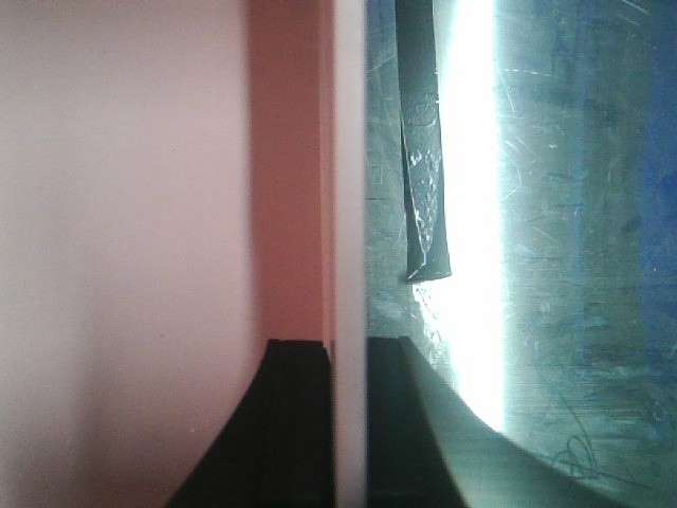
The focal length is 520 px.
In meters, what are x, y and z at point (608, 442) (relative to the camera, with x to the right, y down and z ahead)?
(0.105, 0.079, 0.203)

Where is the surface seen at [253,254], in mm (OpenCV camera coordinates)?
(-30, 6, 186)

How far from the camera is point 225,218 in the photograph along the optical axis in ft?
0.601

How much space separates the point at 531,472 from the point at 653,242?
0.178 m

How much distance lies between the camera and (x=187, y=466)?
196 mm

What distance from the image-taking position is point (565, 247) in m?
0.212

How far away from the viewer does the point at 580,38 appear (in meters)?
0.223

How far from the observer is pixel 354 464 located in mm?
72

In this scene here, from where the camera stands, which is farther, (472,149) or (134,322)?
(472,149)

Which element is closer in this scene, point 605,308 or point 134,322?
point 134,322

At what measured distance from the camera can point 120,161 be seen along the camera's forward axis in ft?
0.583

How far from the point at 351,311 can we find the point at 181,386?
0.118 metres

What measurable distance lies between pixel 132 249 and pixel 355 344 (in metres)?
0.117

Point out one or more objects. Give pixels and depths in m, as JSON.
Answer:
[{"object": "black tape strip", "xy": [423, 159], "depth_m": 0.219}]

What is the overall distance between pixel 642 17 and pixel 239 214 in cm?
18.8

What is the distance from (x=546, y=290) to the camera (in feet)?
0.690

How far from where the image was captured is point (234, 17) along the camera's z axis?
190mm
